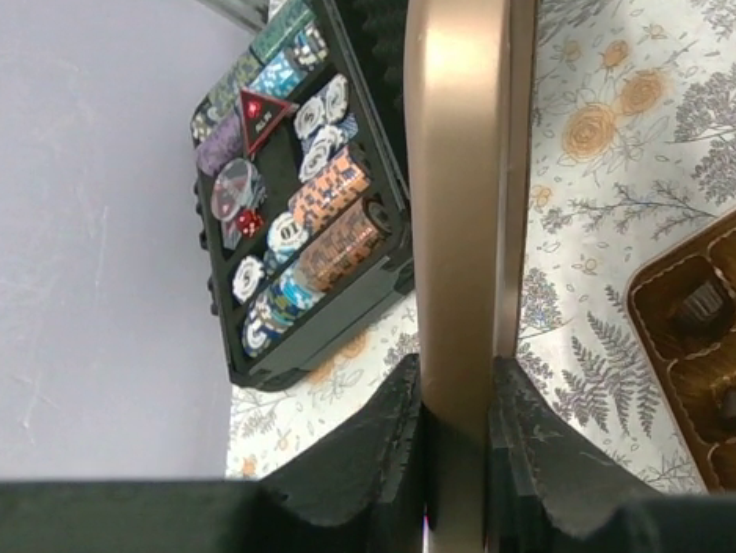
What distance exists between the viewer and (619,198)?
1.315ft

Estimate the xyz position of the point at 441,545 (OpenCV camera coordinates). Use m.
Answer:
(0.014, 0.051, 0.125)

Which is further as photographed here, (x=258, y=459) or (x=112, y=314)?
(x=112, y=314)

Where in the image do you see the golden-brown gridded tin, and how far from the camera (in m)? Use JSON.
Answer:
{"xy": [650, 289], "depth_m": 0.319}

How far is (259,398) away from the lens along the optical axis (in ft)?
2.001

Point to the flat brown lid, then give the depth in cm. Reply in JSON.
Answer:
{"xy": [471, 140], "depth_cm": 8.6}

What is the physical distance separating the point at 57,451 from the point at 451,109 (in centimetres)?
57.4

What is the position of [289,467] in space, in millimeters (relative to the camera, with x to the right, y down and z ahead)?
(-9, 24, 86)

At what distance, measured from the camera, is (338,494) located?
0.075 metres

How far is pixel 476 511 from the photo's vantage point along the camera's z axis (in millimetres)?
121

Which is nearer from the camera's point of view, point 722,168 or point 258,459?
point 722,168

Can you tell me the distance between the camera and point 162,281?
26.70 inches

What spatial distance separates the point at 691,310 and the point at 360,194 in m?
0.257

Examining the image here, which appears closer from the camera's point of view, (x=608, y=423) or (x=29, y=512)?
(x=29, y=512)

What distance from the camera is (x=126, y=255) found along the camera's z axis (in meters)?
0.660

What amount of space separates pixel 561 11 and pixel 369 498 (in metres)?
0.480

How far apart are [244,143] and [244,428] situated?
252mm

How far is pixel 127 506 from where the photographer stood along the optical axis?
0.035m

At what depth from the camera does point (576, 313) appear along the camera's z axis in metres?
0.401
